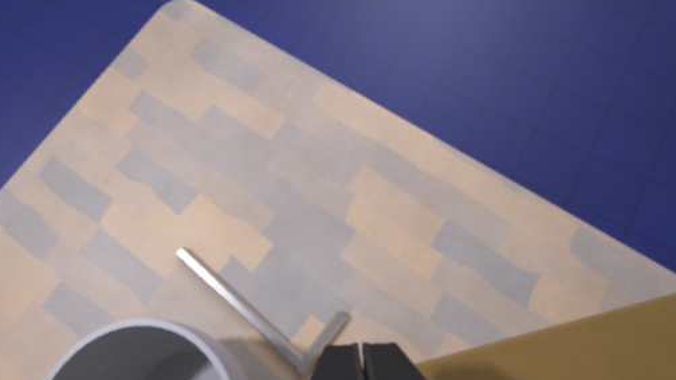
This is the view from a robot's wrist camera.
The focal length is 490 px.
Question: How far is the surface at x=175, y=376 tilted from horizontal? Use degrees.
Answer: 0

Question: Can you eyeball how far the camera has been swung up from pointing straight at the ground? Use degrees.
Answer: 16

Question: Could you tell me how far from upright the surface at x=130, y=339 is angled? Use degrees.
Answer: 8

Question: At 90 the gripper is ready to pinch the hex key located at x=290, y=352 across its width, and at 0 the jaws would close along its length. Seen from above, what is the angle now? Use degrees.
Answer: 42

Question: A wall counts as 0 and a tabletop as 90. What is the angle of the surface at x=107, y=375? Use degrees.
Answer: 14

